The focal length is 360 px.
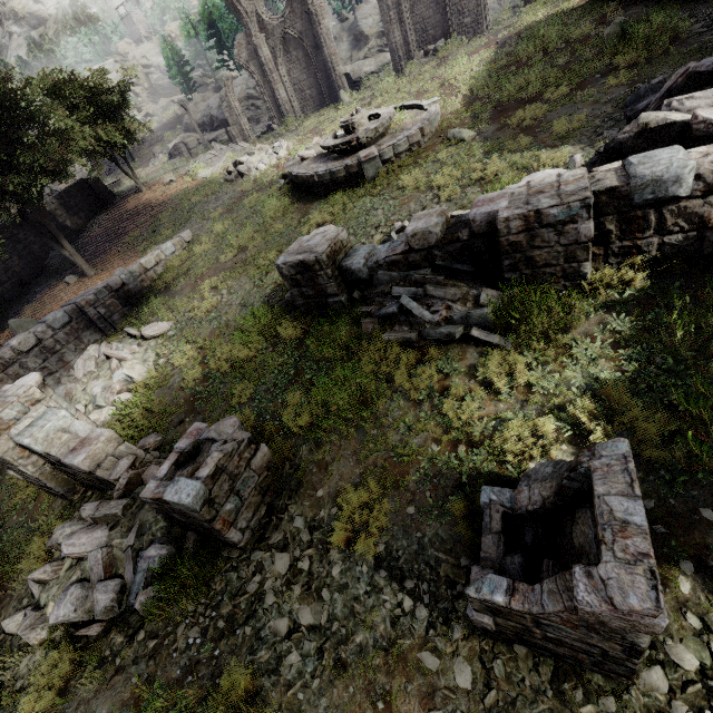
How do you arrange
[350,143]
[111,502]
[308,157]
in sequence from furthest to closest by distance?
1. [308,157]
2. [350,143]
3. [111,502]

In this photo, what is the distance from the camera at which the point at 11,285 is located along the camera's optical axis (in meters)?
21.0

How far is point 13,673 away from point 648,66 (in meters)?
18.4

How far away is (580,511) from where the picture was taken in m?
3.23

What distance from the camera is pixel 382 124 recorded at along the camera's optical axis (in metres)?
12.8

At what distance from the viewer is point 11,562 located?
751 cm

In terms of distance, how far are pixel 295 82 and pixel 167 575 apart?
27641 millimetres

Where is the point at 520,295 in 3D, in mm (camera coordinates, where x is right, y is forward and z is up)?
(2870, 6227, 1060)

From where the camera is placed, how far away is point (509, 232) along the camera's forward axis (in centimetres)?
575

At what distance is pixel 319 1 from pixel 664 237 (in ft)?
79.7

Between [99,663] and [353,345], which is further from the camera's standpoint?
[353,345]

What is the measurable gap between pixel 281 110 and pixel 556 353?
26.0m

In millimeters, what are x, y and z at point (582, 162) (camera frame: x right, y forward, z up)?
(5067, 8008, 4367)

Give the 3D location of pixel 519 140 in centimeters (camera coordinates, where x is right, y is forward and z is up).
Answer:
(447, 977, 591)

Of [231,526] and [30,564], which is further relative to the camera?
[30,564]

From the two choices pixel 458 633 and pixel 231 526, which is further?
pixel 231 526

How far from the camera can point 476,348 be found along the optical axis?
6.16 m

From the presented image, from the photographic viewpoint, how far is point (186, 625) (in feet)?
15.6

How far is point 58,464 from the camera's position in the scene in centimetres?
728

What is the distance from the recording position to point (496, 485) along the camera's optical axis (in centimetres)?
462

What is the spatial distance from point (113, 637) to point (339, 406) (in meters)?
4.51

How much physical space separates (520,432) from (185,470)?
4698 millimetres

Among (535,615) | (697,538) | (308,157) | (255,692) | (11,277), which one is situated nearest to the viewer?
(535,615)
